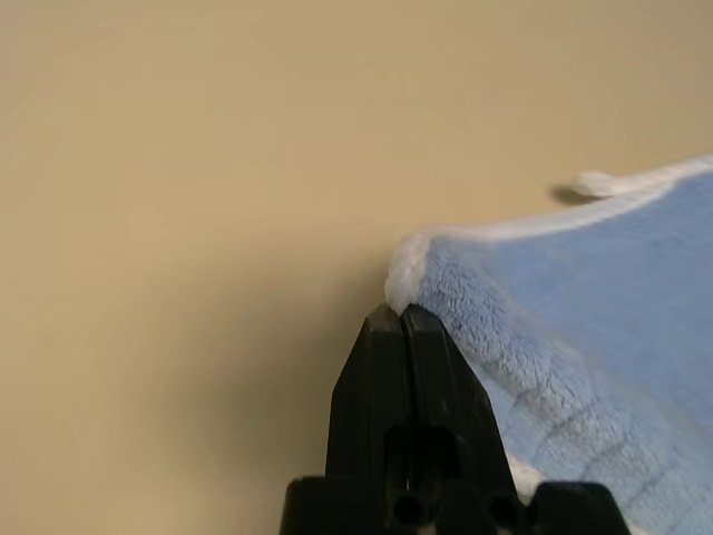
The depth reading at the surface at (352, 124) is 24.3 cm.
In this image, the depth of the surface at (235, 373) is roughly 17.4 cm.
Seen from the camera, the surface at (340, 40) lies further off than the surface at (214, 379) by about 10.0 cm.
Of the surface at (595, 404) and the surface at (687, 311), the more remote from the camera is the surface at (687, 311).
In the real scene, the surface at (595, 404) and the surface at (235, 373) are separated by 13.0 cm, point to point.
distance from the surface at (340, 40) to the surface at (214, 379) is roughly 21.7 cm
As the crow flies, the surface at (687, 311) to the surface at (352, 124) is 18.1 cm.
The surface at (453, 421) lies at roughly 7.4 cm from the camera.
